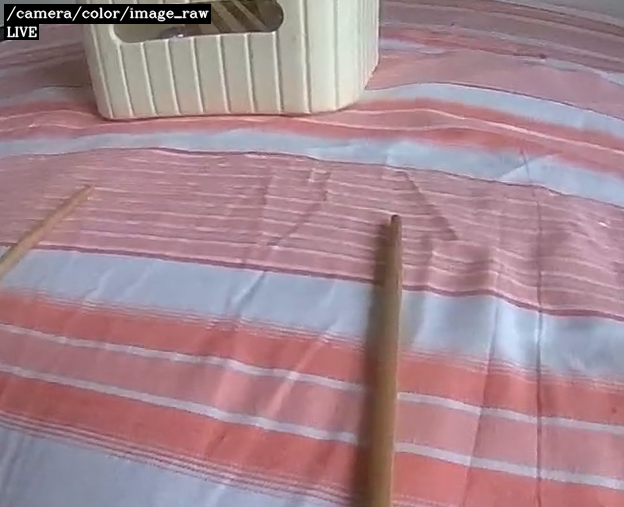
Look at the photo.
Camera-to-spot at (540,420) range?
13.9 centimetres
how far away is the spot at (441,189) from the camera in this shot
23.7 centimetres
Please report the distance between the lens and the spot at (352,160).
26.0 centimetres
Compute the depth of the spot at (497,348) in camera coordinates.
16.2 centimetres
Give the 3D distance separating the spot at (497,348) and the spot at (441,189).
9.2 centimetres
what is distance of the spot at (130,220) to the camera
23.2 centimetres
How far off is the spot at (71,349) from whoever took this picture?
17.3 centimetres
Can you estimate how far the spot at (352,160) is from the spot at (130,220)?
9.8 centimetres
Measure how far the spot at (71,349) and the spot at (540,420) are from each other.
14.0 centimetres
